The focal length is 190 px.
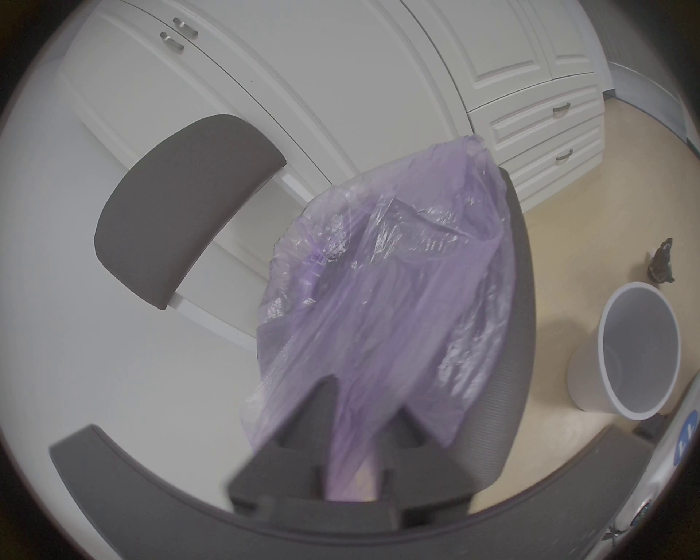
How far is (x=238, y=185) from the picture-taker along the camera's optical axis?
0.29 m

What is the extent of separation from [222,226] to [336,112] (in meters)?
0.34

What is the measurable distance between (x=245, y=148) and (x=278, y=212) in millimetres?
202

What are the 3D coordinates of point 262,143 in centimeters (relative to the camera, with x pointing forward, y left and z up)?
(31.8, 18.1, 28.5)

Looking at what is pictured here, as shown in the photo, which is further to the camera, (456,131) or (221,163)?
(456,131)

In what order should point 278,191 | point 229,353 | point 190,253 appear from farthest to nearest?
point 229,353
point 278,191
point 190,253

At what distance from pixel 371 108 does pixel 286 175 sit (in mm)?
247

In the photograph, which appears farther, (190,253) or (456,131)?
(456,131)

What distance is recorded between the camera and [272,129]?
0.34 meters

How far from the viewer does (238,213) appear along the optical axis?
0.47m

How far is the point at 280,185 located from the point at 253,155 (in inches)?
4.68

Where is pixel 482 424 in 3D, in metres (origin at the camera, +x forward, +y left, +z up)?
(0.086, -0.084, -0.091)

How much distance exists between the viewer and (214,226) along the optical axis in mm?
275

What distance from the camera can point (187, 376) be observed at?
1.431 ft

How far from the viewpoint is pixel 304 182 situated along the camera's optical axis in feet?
1.45

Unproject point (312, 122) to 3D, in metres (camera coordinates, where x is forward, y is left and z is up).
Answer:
(0.341, 0.083, 0.353)

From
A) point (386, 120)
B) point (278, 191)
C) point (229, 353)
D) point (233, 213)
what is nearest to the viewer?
point (233, 213)

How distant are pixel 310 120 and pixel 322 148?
0.07m

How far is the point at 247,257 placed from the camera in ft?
1.91

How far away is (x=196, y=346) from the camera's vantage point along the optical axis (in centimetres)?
51.0

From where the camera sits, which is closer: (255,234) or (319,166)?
(319,166)

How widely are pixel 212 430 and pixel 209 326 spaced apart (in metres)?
0.45

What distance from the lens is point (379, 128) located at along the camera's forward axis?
0.36 m
